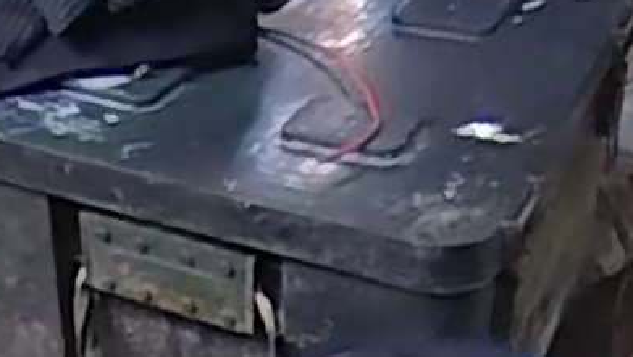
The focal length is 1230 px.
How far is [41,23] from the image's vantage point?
73.7 centimetres

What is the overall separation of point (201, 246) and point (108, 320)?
0.373 feet

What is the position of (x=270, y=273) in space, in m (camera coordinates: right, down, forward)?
(-0.026, 0.053, 0.684)

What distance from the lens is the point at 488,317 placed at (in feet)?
2.165

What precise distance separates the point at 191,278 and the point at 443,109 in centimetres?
17.7

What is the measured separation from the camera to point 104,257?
2.352 feet

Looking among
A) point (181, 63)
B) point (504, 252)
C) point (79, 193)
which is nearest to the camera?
point (504, 252)

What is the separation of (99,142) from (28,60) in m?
0.085

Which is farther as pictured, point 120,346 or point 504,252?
point 120,346

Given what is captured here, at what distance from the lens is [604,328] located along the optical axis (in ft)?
3.015

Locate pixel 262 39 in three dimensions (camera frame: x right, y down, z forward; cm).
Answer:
(-3.6, -9.2, 82.2)

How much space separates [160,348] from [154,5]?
0.211 m

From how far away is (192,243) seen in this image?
67.7cm

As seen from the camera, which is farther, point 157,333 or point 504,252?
point 157,333

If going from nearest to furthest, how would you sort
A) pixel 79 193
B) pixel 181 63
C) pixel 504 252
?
1. pixel 504 252
2. pixel 79 193
3. pixel 181 63

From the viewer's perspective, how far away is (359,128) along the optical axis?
69.7 cm

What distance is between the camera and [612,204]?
107.0 centimetres

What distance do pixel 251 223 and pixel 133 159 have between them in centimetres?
8.0

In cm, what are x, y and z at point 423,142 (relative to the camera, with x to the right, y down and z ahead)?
(5.9, -2.0, 69.5)

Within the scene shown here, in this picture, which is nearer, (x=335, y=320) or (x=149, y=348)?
(x=335, y=320)

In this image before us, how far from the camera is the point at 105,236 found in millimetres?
705

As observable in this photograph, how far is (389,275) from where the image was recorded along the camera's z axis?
2.057 ft

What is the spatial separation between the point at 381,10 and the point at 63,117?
9.19 inches
